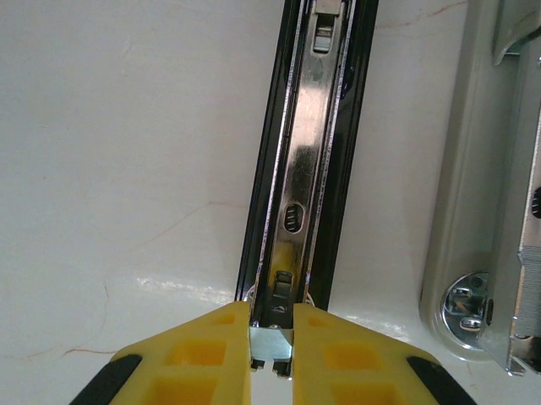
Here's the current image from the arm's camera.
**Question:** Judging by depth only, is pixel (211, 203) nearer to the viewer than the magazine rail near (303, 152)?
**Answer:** No

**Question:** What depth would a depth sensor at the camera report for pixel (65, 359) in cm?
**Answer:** 15.4 centimeters

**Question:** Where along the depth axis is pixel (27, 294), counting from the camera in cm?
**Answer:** 15.4 centimeters

